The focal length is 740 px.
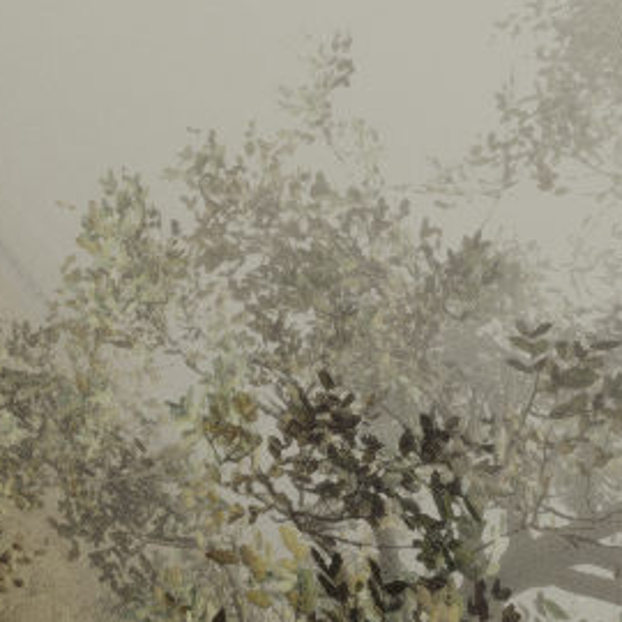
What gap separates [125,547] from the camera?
11944 millimetres

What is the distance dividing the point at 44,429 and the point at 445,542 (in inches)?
304

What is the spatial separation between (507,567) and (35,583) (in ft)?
26.4

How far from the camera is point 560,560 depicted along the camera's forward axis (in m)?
10.3

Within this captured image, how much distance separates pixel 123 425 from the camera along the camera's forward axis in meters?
11.9

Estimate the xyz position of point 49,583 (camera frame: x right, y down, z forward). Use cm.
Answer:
(-491, 494, 1370)

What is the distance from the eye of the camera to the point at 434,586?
5680 mm

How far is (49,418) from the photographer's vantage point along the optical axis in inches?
441

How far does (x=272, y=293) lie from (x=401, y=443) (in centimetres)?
654

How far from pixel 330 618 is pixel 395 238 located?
6.66 meters

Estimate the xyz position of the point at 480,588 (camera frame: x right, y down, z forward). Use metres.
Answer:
(1.05, 1.83, 5.78)

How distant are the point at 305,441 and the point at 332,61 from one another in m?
5.88

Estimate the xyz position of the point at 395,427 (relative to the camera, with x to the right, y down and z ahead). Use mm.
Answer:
(1411, 2114, 15577)

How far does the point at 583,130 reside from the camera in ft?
35.5

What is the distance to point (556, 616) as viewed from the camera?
552cm

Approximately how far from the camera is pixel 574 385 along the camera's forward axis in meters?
6.55

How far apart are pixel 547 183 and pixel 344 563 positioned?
21.9ft
